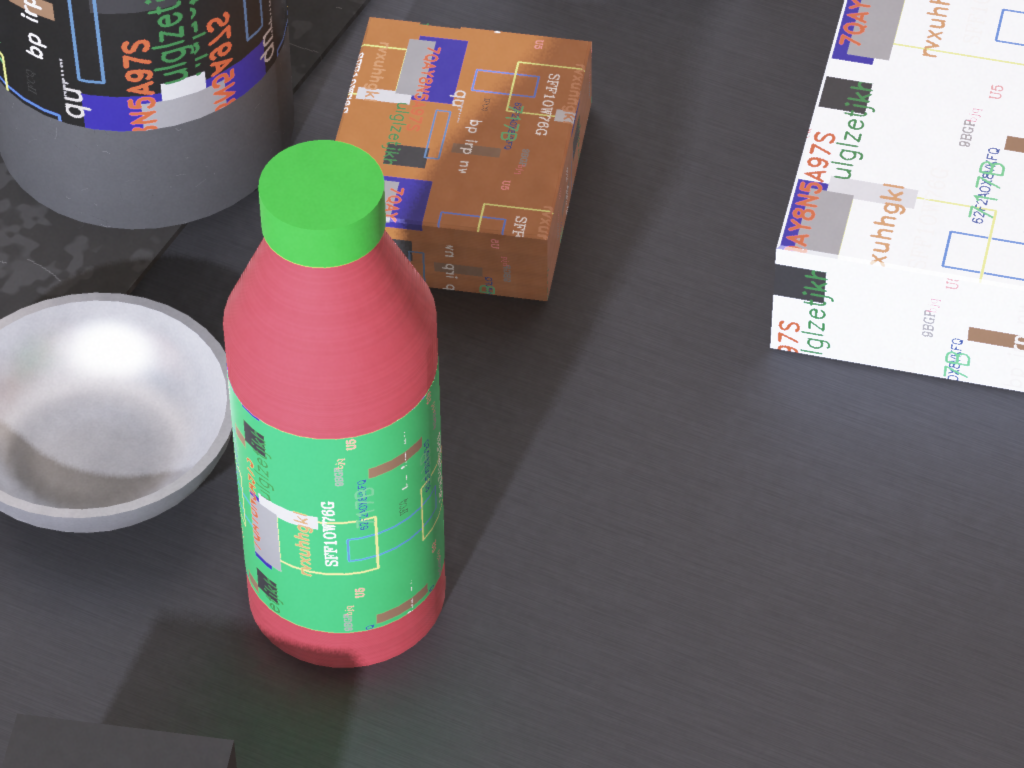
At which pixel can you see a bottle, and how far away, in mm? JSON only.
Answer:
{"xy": [336, 417], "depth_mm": 976}

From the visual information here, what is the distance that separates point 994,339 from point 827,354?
0.161 feet

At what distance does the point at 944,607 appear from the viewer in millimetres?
1063

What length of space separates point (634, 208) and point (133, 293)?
0.15 metres

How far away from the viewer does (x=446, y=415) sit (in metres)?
1.11

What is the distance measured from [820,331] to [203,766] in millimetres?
244

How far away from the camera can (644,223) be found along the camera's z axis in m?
1.16

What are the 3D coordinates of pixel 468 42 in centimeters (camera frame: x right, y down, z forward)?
(-1.3, -10.0, 116.9)

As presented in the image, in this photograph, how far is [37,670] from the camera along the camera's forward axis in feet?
3.45

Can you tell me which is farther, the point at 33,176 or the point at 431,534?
the point at 33,176

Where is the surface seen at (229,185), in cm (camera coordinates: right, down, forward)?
(-8.2, -5.7, 115.3)

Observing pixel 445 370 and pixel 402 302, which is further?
pixel 445 370

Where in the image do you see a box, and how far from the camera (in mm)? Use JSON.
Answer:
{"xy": [472, 148], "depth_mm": 1140}

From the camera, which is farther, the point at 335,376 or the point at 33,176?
the point at 33,176

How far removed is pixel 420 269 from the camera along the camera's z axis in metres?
1.14

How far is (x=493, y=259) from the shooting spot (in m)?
1.13

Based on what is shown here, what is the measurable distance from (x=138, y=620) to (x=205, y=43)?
165mm

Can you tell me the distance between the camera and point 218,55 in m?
1.11

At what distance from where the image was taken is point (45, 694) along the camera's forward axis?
104.6 cm
